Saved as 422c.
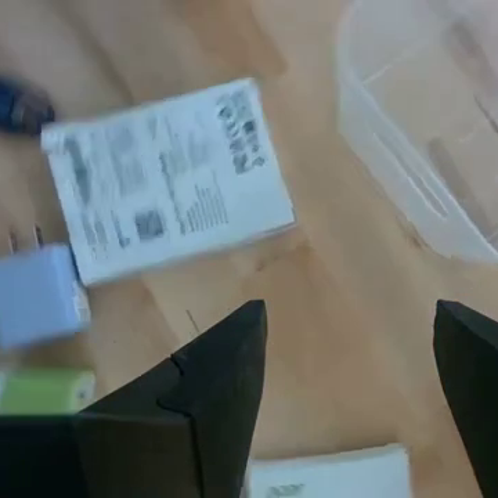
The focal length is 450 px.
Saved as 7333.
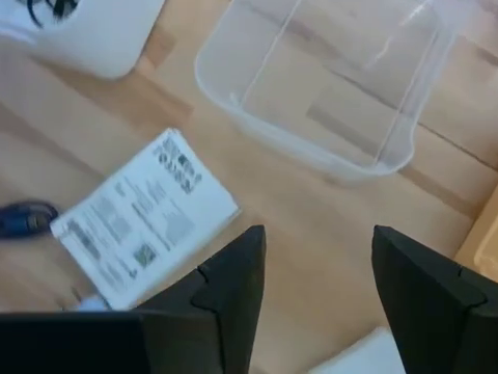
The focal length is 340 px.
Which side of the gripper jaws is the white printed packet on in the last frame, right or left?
Left.
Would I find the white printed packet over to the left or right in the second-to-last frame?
Left.
